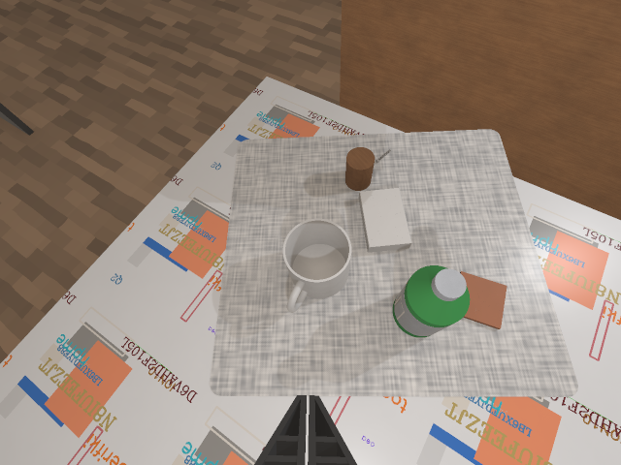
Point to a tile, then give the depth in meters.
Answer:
(485, 300), 0.445 meters

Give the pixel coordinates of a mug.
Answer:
[316,260]

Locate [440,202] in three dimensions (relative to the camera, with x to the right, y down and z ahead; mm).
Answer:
(206, -47, 520)

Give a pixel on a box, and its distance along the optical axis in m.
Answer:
[384,220], 0.489 m

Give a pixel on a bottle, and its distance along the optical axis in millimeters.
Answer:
(431,301), 339 millimeters

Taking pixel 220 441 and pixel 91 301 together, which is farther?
pixel 91 301

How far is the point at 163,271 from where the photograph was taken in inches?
19.74

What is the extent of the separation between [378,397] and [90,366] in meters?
0.390

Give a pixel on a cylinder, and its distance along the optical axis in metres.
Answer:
(359, 169), 0.488 metres

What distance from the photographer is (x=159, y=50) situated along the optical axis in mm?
1953

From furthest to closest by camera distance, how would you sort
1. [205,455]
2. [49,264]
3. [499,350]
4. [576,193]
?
[49,264] > [576,193] > [499,350] > [205,455]

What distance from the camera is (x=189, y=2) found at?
7.037 feet

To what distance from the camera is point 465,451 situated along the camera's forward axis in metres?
0.381

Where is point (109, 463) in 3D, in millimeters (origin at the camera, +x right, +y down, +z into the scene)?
(-245, 282, 399)

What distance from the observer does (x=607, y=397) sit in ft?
1.295

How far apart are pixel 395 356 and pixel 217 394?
23.6 centimetres

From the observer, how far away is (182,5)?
2136mm

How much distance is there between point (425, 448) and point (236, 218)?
1.328ft

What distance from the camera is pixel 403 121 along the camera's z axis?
1009mm

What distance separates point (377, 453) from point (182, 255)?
0.380m

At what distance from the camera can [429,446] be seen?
38.5cm

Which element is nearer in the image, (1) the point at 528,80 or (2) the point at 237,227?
(2) the point at 237,227
